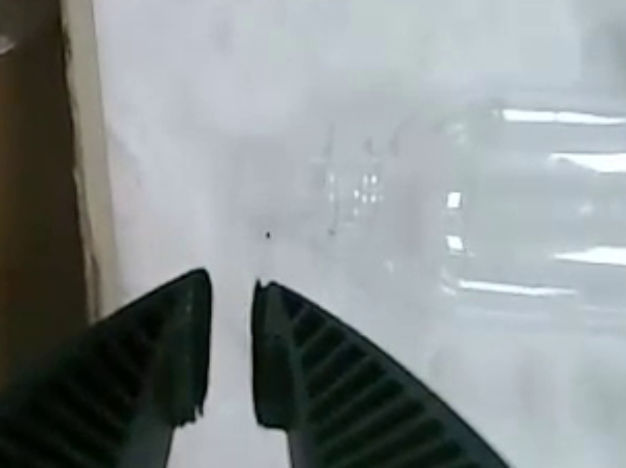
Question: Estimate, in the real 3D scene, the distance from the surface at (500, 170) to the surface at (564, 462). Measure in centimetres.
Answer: A straight line from the surface at (500, 170) to the surface at (564, 462) would be 5.8 centimetres long.

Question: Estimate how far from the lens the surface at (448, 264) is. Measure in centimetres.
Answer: The camera sees the surface at (448, 264) at a depth of 18.8 centimetres.

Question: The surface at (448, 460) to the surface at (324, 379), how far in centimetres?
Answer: The direct distance between the surface at (448, 460) and the surface at (324, 379) works out to 2.2 centimetres.

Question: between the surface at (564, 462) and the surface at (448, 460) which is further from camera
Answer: For the surface at (564, 462) versus the surface at (448, 460), the deeper object is the surface at (564, 462).

